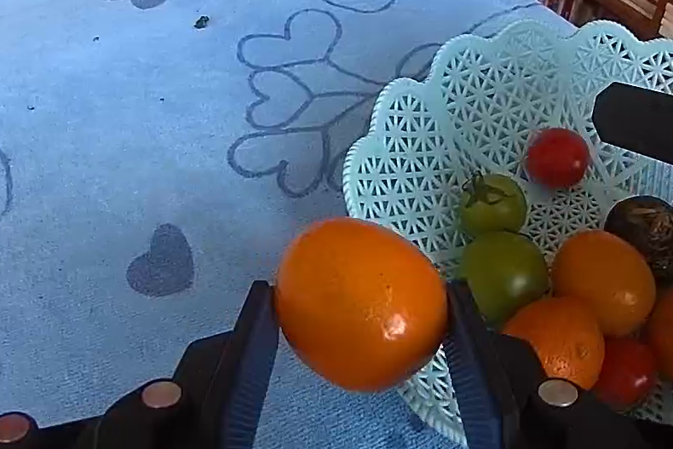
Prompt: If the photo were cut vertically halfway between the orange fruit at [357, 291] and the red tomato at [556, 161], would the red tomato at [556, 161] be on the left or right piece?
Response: Right

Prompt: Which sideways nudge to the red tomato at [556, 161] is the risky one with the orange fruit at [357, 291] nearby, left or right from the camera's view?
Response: Left

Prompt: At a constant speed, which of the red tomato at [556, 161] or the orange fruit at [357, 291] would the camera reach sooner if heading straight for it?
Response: The orange fruit

